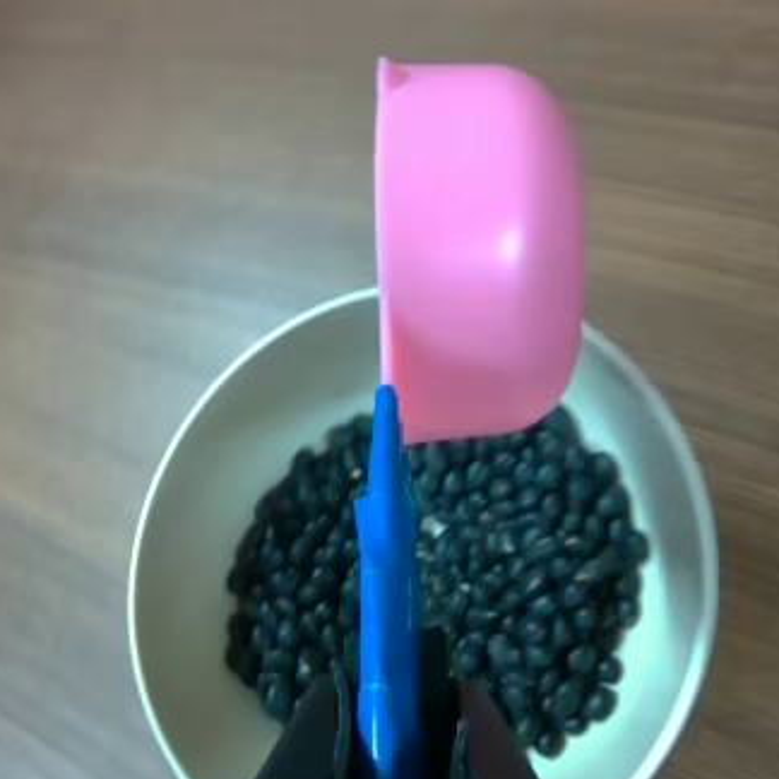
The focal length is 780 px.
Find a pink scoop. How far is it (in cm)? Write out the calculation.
Pixel: (477, 171)
Endpoints: (474, 65), (484, 433)
Apparent size = √((484 − 474)² + (433 − 65)²) = 368 px
Actual size ≈ 6.6 cm
Distance from the camera = focal length × actual size / apparent size = 780 × 6.6 / 368 = 14.0 cm
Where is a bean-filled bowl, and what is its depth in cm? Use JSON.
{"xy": [568, 561], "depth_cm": 24.2}
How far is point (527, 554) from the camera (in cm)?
24.8
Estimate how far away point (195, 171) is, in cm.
42.8
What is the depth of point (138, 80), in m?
0.468
